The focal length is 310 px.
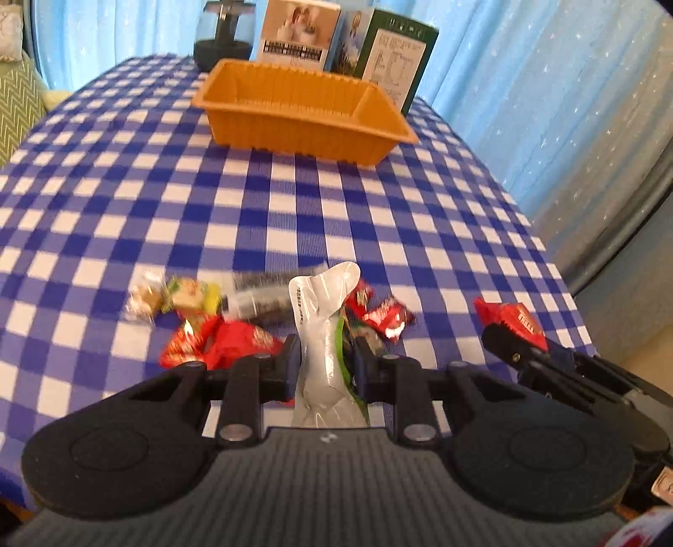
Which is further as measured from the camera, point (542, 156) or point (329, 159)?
point (542, 156)

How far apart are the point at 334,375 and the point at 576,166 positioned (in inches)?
48.03

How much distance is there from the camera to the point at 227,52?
49.6 cm

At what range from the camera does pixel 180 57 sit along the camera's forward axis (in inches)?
22.60

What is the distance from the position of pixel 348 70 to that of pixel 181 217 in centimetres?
41.8

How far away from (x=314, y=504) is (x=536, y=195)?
1257mm

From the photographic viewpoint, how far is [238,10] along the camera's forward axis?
0.45 meters

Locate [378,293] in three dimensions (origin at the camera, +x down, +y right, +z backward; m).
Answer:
(0.024, 0.045, -0.278)

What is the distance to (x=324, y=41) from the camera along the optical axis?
47.8cm

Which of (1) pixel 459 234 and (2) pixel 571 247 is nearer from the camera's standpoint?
(1) pixel 459 234

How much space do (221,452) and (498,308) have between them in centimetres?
19.0

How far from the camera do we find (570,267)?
1.02 meters

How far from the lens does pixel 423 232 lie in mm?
351

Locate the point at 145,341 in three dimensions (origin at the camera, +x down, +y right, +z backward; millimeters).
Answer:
(54, -130, -192)

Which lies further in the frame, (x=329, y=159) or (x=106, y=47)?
(x=106, y=47)

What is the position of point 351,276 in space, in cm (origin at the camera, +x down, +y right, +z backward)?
(0.5, 1.2, -16.7)

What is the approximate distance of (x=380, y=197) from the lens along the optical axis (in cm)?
37.2

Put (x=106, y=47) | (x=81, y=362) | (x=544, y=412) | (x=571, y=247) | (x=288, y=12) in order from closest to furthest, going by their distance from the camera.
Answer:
(x=544, y=412) → (x=81, y=362) → (x=288, y=12) → (x=106, y=47) → (x=571, y=247)

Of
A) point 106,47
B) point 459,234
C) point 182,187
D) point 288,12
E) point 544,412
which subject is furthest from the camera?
point 106,47

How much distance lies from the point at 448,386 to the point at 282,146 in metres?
0.35

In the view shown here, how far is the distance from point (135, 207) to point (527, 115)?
1.00 meters

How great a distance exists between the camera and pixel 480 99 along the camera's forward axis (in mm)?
749

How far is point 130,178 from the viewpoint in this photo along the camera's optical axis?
0.940 ft
